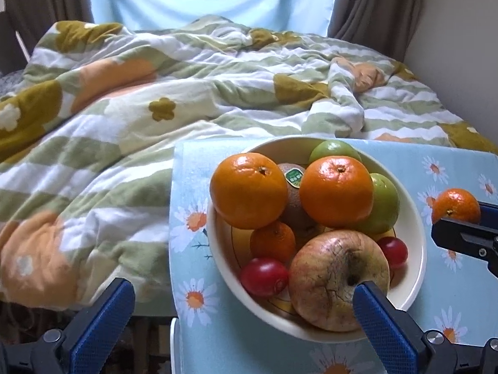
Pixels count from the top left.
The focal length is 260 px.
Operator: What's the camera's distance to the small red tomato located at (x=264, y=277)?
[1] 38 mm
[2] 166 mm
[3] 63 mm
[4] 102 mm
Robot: 2
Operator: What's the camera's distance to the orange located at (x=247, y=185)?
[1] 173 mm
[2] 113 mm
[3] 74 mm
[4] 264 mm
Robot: 1
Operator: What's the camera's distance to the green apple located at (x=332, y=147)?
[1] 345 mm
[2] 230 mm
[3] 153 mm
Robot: 2
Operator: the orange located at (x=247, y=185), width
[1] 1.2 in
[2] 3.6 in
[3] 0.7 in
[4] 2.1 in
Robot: 4
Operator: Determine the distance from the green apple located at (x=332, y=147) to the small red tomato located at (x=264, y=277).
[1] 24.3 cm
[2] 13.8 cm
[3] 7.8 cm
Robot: 2
